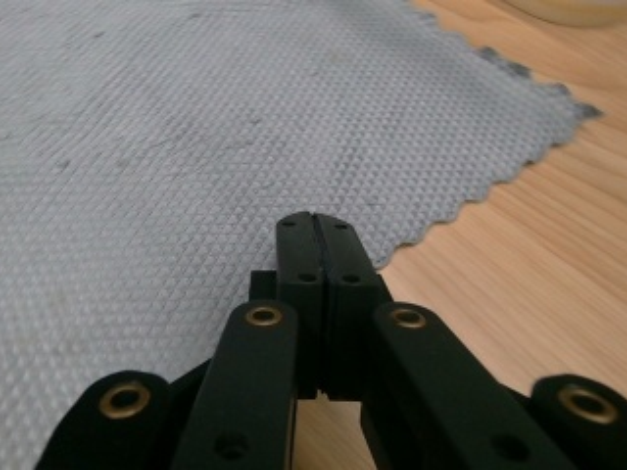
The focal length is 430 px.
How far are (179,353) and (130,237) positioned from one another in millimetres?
51

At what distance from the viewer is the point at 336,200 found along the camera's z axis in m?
0.142

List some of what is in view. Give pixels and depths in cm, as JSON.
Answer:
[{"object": "cloth", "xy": [104, 147], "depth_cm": 14.6}]

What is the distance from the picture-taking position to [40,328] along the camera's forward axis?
114 mm

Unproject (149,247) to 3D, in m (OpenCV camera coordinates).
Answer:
(-0.052, 0.004, 0.130)

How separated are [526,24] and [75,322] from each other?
0.200 meters

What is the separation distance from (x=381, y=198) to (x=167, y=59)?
0.347 feet

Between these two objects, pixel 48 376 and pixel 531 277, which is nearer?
pixel 48 376

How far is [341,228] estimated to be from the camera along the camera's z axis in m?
0.100

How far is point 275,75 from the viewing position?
171 millimetres

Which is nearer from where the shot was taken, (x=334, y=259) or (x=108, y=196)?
(x=334, y=259)

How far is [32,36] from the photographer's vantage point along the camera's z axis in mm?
170

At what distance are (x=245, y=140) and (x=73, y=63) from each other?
8.2cm

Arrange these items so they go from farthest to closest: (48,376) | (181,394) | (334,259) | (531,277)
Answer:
1. (531,277)
2. (48,376)
3. (334,259)
4. (181,394)

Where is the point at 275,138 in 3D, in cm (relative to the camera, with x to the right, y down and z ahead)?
(-1.4, -3.5, 15.4)

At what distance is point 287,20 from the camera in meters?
0.189

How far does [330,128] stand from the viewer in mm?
158

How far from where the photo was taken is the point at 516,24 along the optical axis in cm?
17.9
